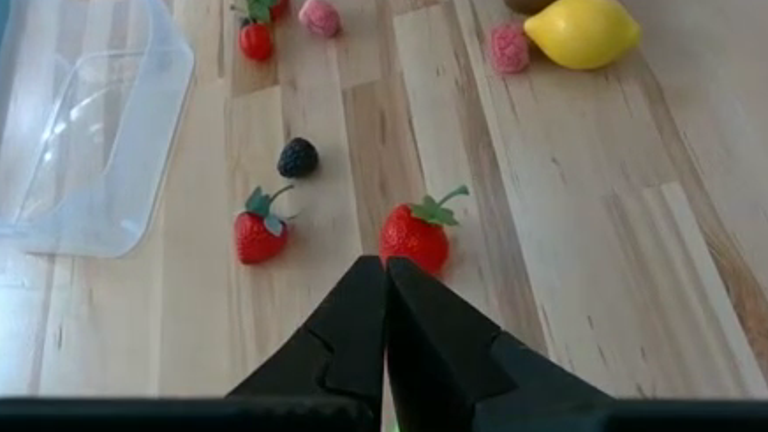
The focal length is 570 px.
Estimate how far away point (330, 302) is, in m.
0.082
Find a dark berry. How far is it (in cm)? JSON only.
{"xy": [298, 161], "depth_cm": 35.0}
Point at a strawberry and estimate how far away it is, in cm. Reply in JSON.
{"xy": [413, 237], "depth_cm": 29.4}
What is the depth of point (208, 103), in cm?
41.0
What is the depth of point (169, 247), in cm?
36.7
